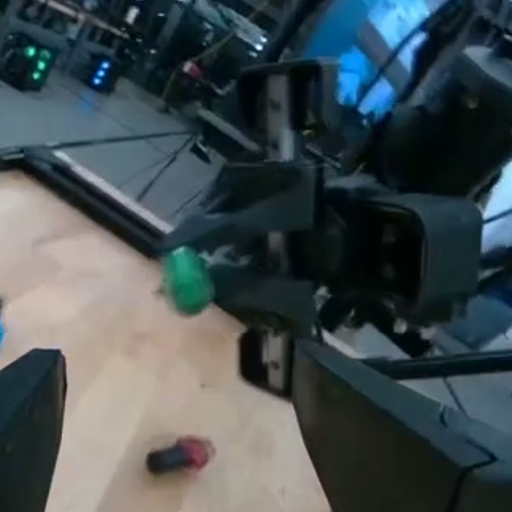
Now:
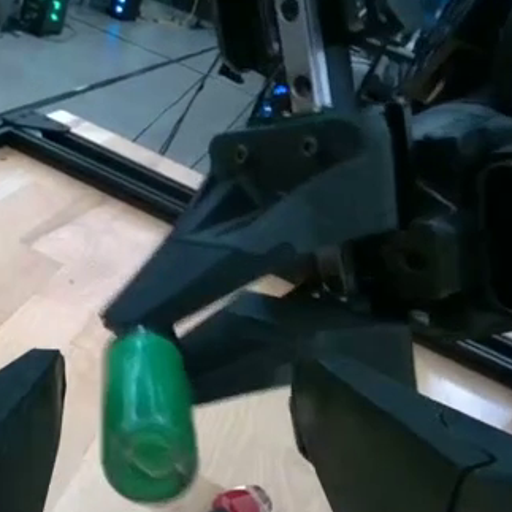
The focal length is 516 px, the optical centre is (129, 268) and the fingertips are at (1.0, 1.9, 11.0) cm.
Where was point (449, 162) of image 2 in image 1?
[343, 200]
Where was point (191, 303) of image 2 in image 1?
[208, 243]
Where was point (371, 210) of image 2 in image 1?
[302, 216]
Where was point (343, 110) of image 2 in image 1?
[296, 163]
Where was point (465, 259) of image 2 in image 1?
[345, 252]
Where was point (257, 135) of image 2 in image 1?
[252, 168]
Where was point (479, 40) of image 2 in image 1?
[375, 137]
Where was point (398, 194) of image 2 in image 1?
[315, 211]
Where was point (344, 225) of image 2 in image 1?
[287, 221]
